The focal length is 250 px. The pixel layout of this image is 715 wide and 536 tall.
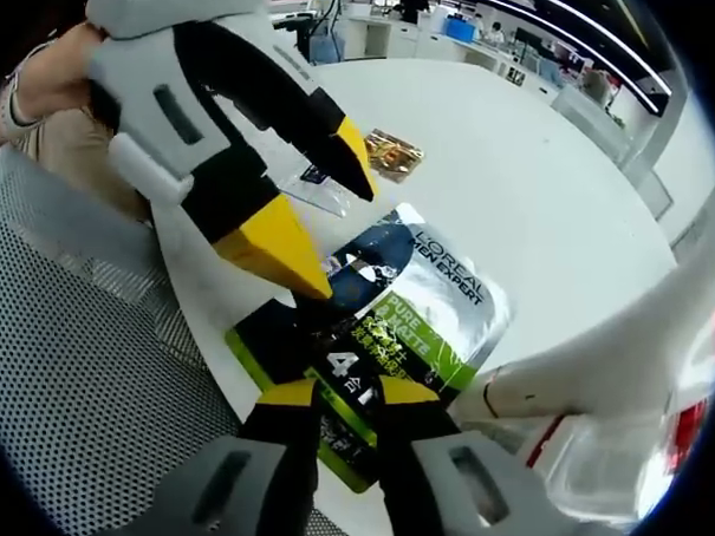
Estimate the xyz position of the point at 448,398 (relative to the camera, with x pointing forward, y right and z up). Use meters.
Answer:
(0.117, 0.051, -0.072)

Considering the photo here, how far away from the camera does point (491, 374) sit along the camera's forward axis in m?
0.104

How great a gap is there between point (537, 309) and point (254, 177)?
0.655 feet

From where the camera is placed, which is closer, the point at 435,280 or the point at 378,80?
the point at 435,280

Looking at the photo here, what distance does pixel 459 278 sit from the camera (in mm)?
160

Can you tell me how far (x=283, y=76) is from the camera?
0.081m

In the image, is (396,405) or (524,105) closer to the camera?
(396,405)

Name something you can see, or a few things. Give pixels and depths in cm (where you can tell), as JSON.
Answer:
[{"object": "small clear packet", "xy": [314, 188]}, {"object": "gold sachet", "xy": [392, 154], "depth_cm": 22.6}, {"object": "mesh chair", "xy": [78, 365]}]

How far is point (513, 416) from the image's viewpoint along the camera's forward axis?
6.7cm

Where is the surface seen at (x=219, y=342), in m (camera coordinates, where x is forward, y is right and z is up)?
(0.126, -0.081, -0.044)

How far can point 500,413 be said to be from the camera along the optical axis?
76mm

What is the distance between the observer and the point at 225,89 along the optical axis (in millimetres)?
85

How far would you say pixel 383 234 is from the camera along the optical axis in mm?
171

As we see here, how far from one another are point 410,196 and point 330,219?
7.1 centimetres

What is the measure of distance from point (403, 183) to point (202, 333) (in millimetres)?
191

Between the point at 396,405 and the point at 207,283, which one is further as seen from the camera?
the point at 207,283

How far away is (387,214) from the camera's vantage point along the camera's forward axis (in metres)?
0.184

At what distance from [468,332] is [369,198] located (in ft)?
0.330
